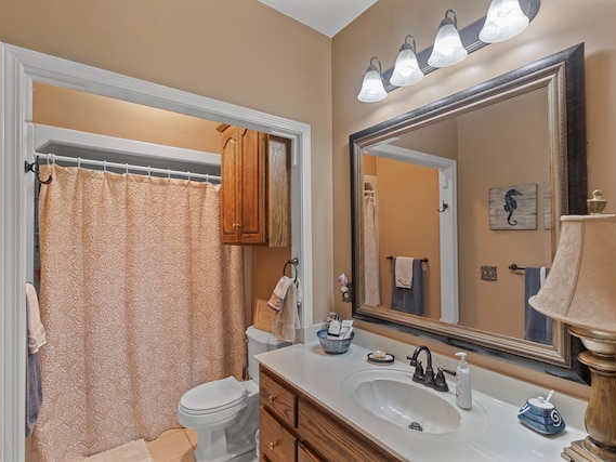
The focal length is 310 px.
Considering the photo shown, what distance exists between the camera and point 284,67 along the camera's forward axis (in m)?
1.82

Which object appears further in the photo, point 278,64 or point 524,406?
point 278,64

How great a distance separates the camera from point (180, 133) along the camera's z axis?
274 centimetres

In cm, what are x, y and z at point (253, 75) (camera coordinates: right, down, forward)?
(-29, -84, 170)

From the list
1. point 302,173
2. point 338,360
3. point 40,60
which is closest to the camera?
point 40,60

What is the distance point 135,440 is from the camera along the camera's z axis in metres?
2.33

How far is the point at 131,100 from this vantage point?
4.57ft

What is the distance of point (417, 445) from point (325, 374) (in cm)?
54

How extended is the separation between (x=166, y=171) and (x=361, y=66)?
171 cm

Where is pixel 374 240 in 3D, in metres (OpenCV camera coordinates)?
(0.37, 0.05, 1.71)

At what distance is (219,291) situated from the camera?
274cm

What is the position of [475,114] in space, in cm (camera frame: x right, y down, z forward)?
(68, -47, 124)

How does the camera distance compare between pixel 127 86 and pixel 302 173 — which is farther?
pixel 302 173

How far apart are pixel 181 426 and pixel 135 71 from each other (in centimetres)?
253

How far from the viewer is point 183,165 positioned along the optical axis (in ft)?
9.23

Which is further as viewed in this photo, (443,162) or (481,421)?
(443,162)

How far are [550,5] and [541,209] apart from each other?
680mm

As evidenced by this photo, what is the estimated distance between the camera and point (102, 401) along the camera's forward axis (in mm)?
2232

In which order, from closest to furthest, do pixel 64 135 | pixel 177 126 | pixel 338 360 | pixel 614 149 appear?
pixel 614 149 < pixel 338 360 < pixel 64 135 < pixel 177 126

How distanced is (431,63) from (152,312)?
2.45 meters

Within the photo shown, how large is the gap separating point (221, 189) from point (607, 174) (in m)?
2.38

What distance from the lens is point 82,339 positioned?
2.16 meters

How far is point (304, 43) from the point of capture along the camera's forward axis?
6.26 feet
